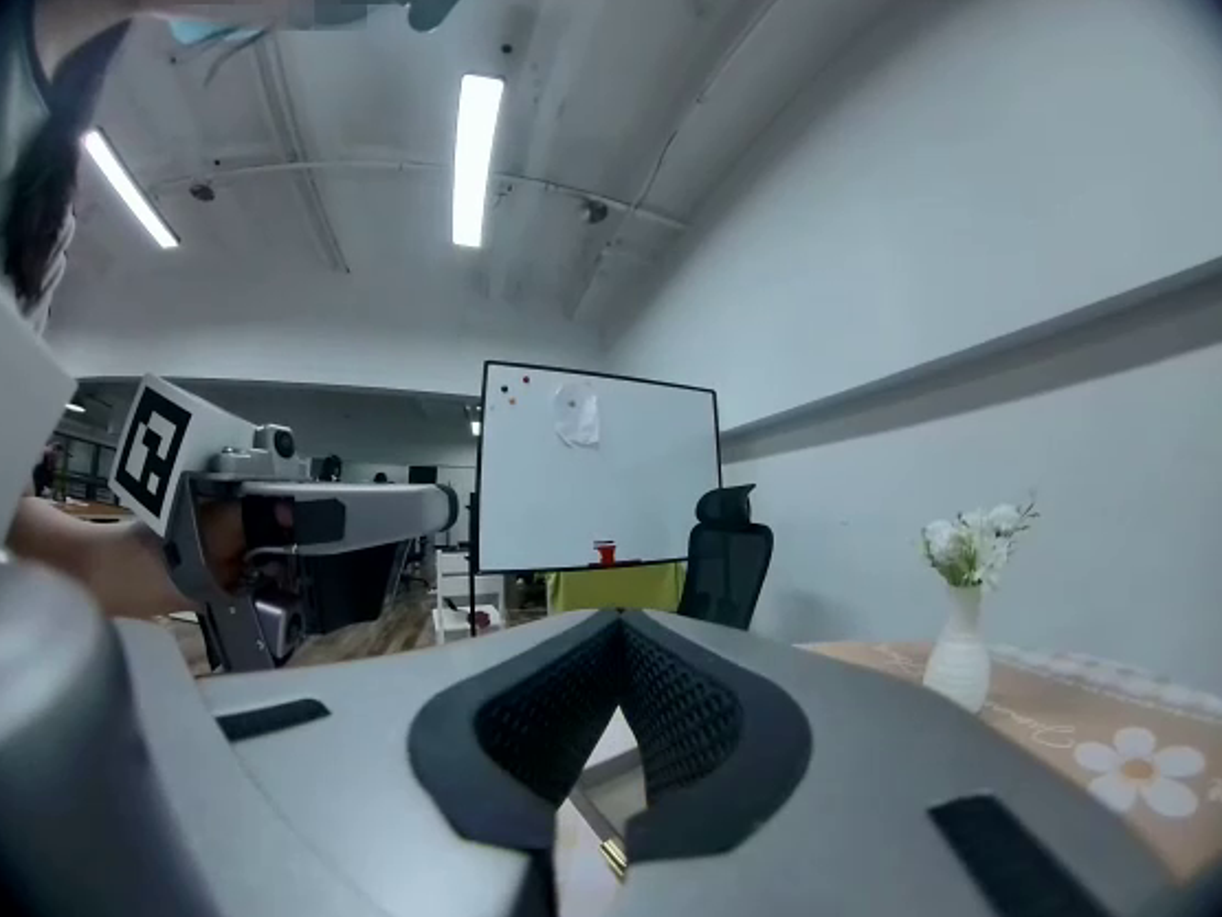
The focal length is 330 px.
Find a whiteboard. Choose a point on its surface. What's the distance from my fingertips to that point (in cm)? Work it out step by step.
Where the fingertips would meet: pixel (607, 606), depth ≈ 10.7 cm
Whiteboard: pixel (552, 498), depth ≈ 138.6 cm
Ahead = object depth − fingertip depth = 138.6 − 10.7 = 127.9 cm
Right of the fingertips ≈ -31.5 cm
Down from the fingertips ≈ 14.9 cm
Straight-line distance = √(ahead² + right² + down²) = √(127.9² + (-31.5)² + 14.9²) = 132.6 cm
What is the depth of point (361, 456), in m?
4.602
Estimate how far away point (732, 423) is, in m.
1.710
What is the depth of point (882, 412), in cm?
108.9
